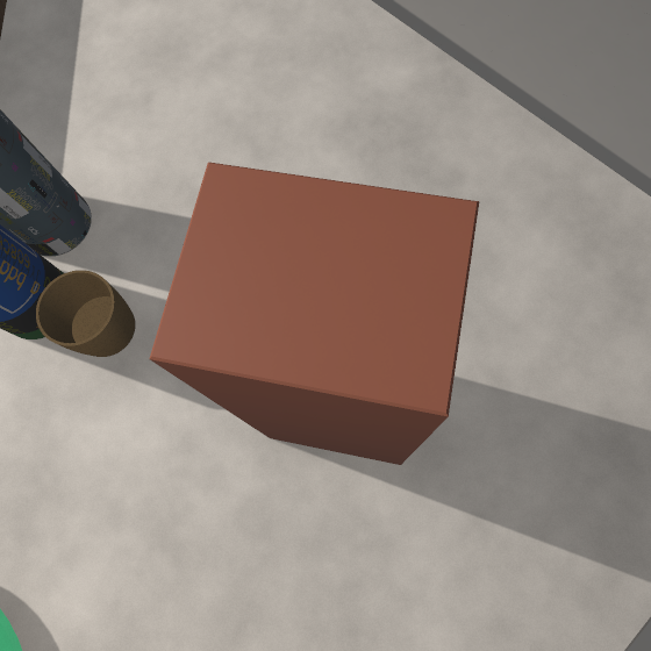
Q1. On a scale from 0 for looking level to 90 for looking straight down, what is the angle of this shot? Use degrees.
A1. 73

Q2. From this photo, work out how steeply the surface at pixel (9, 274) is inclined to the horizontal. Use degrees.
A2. 90

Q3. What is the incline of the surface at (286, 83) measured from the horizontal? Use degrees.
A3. 0

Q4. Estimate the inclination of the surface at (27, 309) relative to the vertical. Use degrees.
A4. 0

